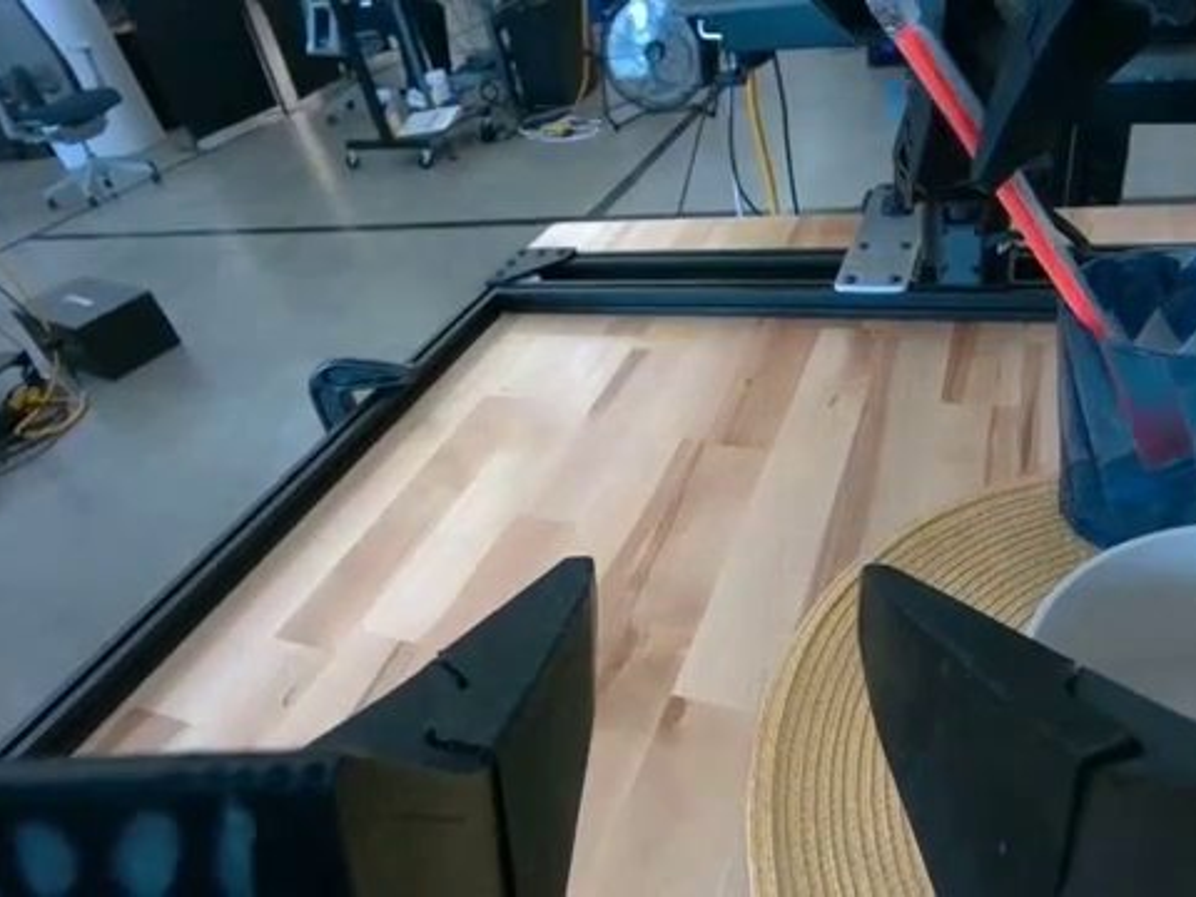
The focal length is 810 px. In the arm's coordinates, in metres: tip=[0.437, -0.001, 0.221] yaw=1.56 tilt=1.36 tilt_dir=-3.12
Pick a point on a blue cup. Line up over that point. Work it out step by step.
Blue cup: pixel (1174, 374)
Spot straight below the gripper: below the picture
Gap right in the picture ≈ 0.168 m
Gap up in the picture ≈ 0.182 m
Picture right, in the arm's axes = (cos(yaw), sin(yaw)) = (cos(1.56), sin(1.56)) = (0.011, 1.000)
Picture up, in the arm's axes = (-sin(yaw), cos(yaw)) = (-1.000, 0.011)
Move = gap right * picture right + gap up * picture up = 0.168 * (0.011, 1.000) + 0.182 * (-1.000, 0.011) = (-0.180, 0.170) m
Target = tip + move = (0.437, -0.001) + (-0.180, 0.170) = (0.257, 0.169) m
Length of the move = sqrt((-0.180)^2 + 0.170^2) = 0.248 m
Lined up already (within 0.02 m)? 0.248 >= 0.02, so no
